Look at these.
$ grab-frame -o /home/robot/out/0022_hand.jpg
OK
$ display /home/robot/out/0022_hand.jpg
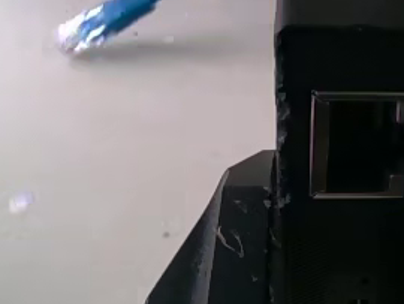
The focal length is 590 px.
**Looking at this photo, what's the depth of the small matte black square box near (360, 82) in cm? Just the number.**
6.8

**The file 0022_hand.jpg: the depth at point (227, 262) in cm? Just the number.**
6.8

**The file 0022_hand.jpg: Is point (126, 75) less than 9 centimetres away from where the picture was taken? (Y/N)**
N

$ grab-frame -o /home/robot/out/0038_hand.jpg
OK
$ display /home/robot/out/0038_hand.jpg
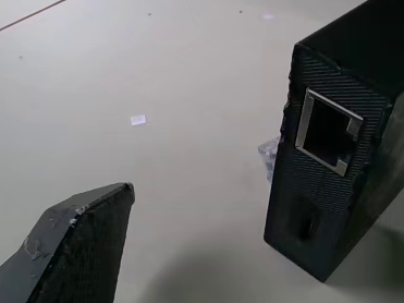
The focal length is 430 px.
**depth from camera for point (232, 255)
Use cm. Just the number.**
11.0

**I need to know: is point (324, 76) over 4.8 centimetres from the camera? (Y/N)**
Y

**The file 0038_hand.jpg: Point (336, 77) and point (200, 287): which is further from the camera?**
point (200, 287)

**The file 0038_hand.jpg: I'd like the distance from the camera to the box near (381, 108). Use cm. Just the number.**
6.8

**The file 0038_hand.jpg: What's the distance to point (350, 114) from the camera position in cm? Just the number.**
7.3

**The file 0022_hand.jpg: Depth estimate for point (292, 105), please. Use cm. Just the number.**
7.0

